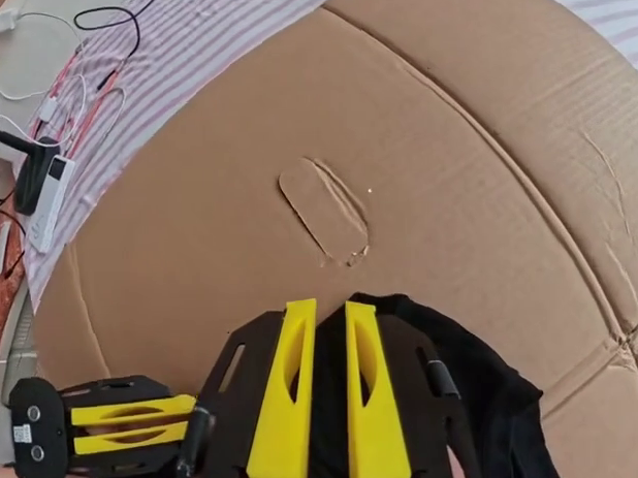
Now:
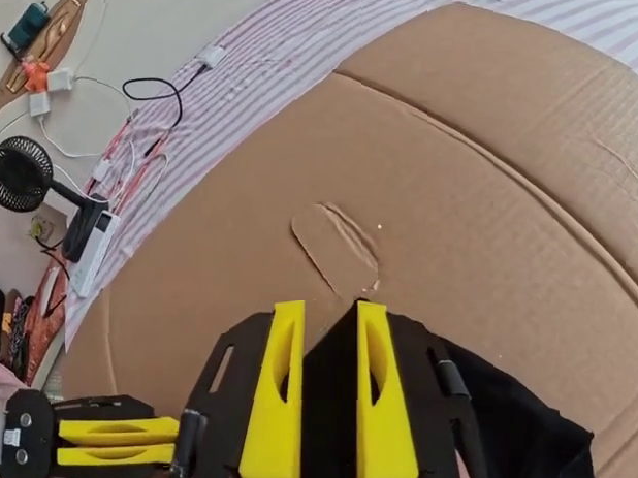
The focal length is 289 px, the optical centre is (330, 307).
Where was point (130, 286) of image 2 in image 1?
[98, 240]
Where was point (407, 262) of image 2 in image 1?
[395, 230]
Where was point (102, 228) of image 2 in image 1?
[56, 175]
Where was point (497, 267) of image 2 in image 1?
[476, 243]
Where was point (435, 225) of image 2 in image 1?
[423, 195]
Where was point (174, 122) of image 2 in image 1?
[131, 51]
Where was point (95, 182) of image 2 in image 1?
[42, 123]
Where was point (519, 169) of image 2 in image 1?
[508, 150]
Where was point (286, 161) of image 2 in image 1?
[267, 106]
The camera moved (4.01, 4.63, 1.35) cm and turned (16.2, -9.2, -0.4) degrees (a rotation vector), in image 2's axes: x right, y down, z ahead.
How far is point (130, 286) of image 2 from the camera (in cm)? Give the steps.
In image 1: (98, 240)
Lens distortion: too large to triangulate
Estimated depth ≈ 47.3 cm
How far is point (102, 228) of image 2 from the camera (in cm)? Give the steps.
In image 1: (56, 175)
Lens distortion: too large to triangulate
Estimated depth ≈ 60.2 cm
